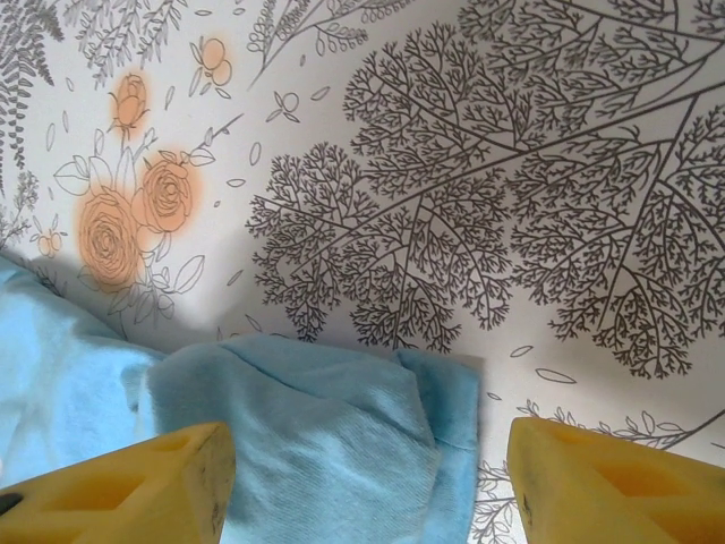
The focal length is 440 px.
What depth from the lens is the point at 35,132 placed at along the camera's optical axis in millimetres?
198

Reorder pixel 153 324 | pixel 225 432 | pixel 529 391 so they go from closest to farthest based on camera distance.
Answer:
pixel 225 432 < pixel 529 391 < pixel 153 324

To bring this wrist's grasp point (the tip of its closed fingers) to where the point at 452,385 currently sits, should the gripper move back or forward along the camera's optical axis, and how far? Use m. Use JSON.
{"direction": "forward", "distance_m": 0.023}

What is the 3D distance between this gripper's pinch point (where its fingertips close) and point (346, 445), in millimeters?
15

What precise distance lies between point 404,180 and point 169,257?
0.322 feet

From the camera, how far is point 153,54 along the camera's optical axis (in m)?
0.158

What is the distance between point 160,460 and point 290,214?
82 mm

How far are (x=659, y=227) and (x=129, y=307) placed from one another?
18.3cm

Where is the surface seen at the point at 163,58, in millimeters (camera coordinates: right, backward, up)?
(-72, -156, 76)

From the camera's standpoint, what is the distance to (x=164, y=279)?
16.8cm

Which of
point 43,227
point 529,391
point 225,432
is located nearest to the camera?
point 225,432

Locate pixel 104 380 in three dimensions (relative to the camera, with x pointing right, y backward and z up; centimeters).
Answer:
(-9.3, -15.7, -3.9)

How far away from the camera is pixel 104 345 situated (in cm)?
15.7

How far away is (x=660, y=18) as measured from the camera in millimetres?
90

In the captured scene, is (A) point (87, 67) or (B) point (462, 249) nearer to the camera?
(B) point (462, 249)

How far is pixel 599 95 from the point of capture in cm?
9.7

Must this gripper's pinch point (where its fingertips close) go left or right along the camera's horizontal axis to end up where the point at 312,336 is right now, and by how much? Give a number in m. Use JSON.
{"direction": "left", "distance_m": 0.018}

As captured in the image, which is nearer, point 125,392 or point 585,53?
point 585,53

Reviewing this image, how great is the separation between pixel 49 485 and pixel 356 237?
8.8 centimetres

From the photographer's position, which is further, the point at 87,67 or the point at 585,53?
the point at 87,67

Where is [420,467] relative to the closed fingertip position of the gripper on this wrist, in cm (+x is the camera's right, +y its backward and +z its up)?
(1.2, -1.5, -1.2)

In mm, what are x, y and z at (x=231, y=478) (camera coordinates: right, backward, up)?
(-28, -93, -44)

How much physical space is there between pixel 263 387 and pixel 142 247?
0.299 feet

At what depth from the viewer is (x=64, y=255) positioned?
0.198 metres

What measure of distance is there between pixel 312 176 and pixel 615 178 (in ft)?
0.264

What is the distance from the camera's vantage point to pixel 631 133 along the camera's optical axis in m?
0.095

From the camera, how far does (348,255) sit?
0.428 ft
